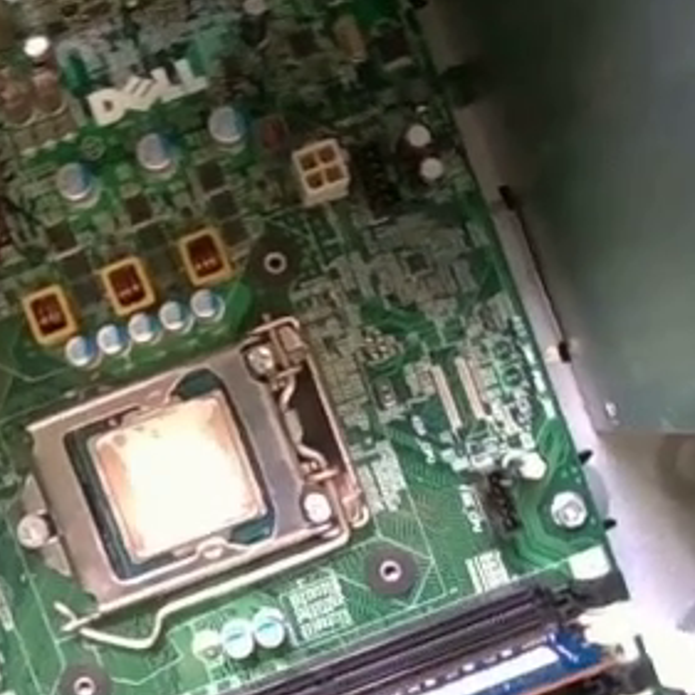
Operator: Tell me how wide the CPU socket at (x=191, y=481) is. I need it in meters. Leave out the unit.
Robot: 0.051
Operator: Estimate depth: the CPU socket at (x=191, y=481). I need it in meters. Leave out the unit.
Robot: 0.218
Operator: From the image, estimate how long the CPU socket at (x=191, y=481) really is. I need it in meters. Leave out the unit.
Robot: 0.073
